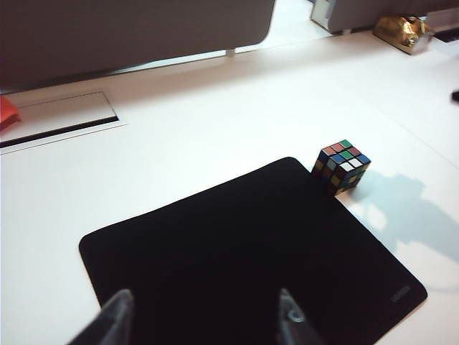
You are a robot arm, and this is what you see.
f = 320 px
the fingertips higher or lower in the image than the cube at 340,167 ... Lower
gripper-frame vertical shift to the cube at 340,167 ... Down by 15.0 cm
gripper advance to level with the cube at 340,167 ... 37.1 cm
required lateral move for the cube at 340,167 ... Right
